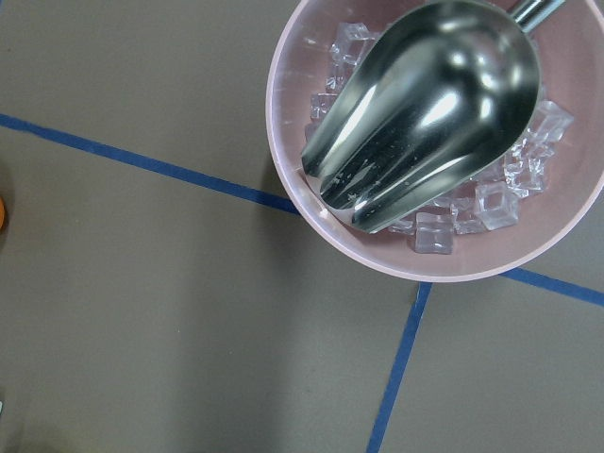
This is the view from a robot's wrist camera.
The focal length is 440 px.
Between the point at (122, 155) and the point at (293, 24), the object deeper in the scene is the point at (122, 155).
In this image, the depth of the point at (19, 176) is roughly 36 centimetres.
The range from the camera to the point at (371, 105) is 26 centimetres.
